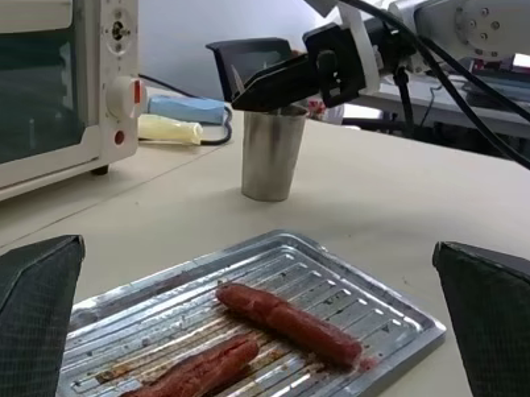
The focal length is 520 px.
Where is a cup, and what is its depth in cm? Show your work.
Location: (272, 133)
Edge pixels: (270, 201), (275, 112)
Size in pixels = √((275 − 270)² + (201 − 112)²) = 89 px
True size ≈ 8.6 cm
Distance = focal length × true size ÷ size in pixels = 520 × 8.6 ÷ 89 = 50.2 cm
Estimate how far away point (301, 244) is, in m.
0.39
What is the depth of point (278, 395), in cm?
25.5
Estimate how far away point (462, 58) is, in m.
0.41
